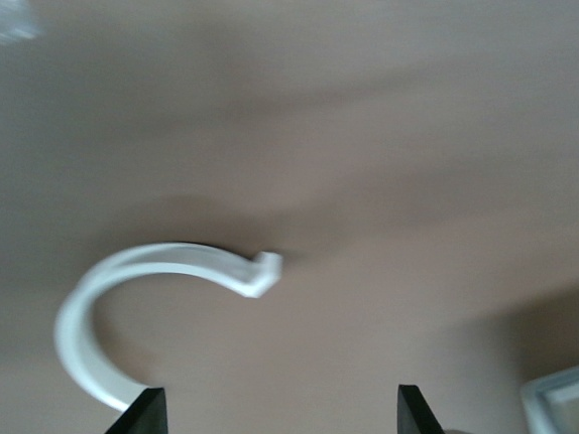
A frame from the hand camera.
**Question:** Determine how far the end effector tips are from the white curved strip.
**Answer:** 11.0 cm

